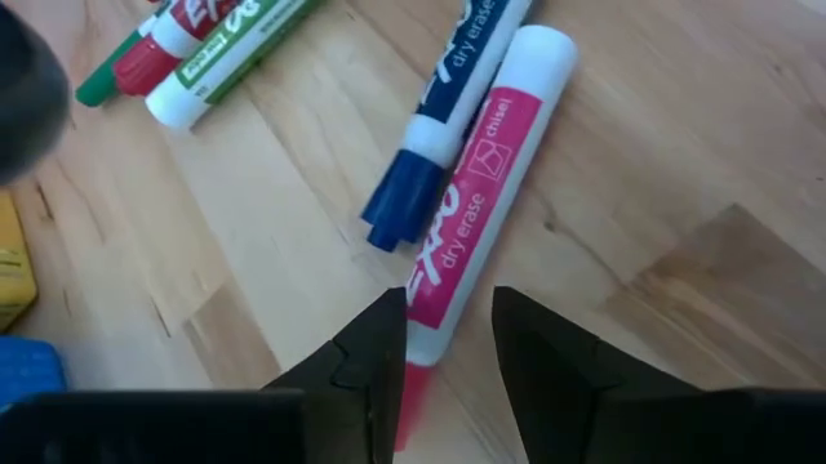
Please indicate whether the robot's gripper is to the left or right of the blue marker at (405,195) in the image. Right.
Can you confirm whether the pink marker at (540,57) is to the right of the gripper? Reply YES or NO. YES.
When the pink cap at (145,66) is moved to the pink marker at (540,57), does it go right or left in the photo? Right.
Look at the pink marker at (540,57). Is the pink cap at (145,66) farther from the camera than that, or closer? Farther.
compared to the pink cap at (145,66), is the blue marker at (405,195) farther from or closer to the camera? Closer.
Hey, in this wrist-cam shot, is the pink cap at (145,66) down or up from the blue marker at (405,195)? Up.
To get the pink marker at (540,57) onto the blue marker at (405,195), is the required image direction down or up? Down.
